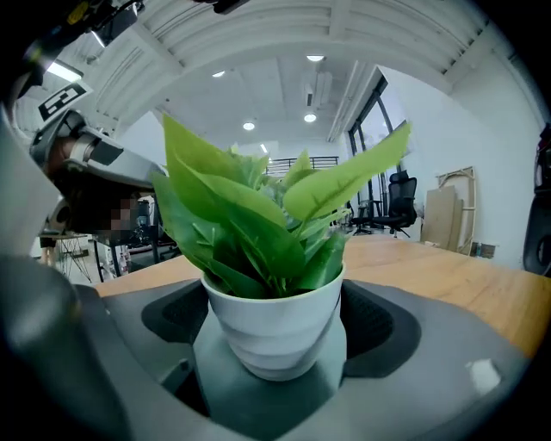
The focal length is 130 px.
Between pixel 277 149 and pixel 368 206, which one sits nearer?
pixel 368 206

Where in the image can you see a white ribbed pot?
(274, 332)

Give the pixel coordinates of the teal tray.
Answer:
(257,401)

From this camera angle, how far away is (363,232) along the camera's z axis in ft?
10.117

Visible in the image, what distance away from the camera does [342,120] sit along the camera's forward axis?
4.479 meters

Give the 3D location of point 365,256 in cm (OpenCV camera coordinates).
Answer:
(31.2, 13.0, 38.8)

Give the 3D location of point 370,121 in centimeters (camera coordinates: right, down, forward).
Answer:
(338.1, -343.3, 334.2)

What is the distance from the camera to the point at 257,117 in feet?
17.634

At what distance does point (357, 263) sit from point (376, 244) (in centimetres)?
26.7

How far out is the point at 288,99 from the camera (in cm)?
425.5

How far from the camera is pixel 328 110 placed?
4530 millimetres

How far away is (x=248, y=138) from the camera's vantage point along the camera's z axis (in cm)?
659.6

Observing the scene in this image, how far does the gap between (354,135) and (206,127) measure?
290.63 inches

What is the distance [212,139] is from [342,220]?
821.3cm

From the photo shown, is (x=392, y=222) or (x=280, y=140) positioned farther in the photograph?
(x=280, y=140)

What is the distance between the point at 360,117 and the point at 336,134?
171.7 centimetres

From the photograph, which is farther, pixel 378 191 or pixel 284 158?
pixel 284 158

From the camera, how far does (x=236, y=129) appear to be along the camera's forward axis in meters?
6.068

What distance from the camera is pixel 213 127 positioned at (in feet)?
18.571
